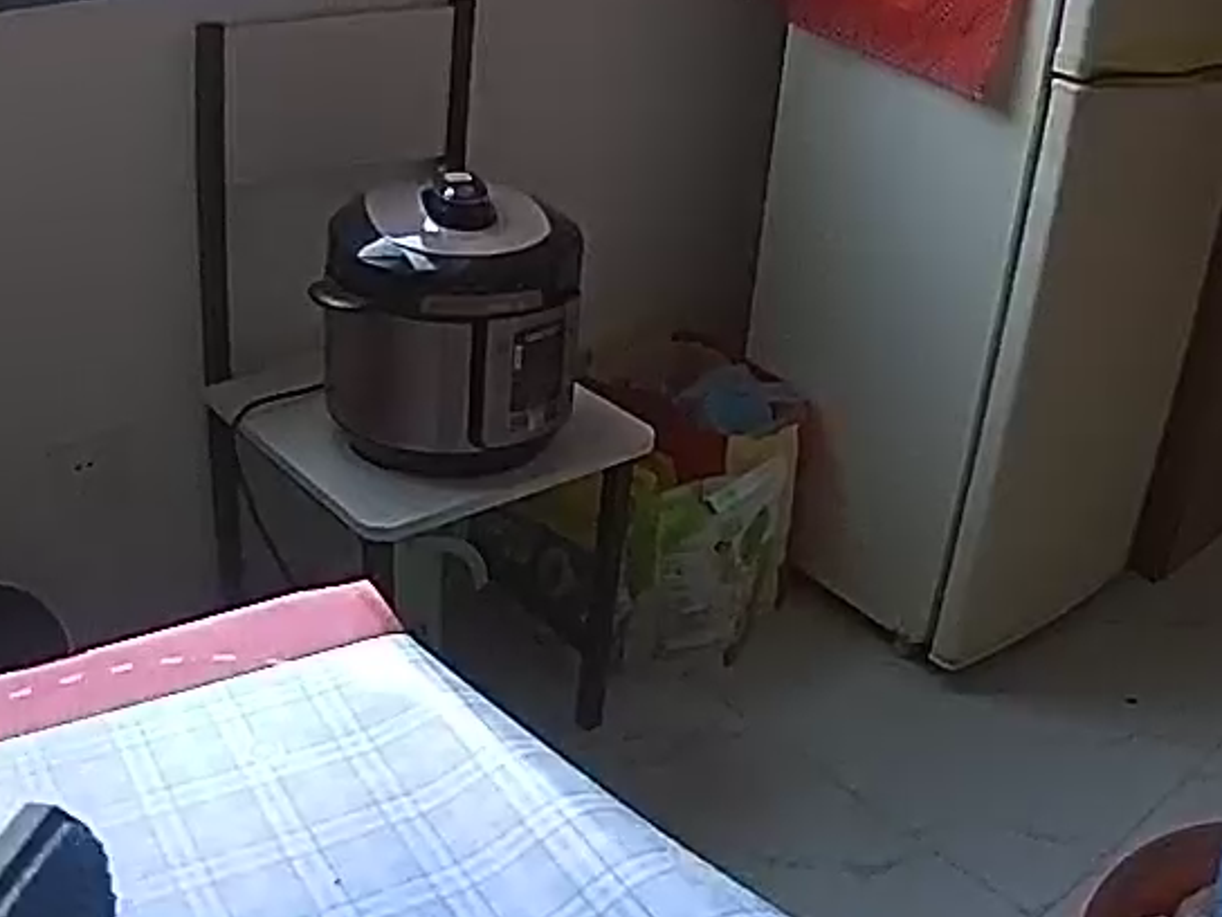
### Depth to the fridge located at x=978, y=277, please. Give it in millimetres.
1682 mm

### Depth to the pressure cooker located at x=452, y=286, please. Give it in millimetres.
1324 mm

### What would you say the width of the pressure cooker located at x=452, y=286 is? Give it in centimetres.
26.0 cm

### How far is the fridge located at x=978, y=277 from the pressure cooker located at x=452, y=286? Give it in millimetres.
693 mm

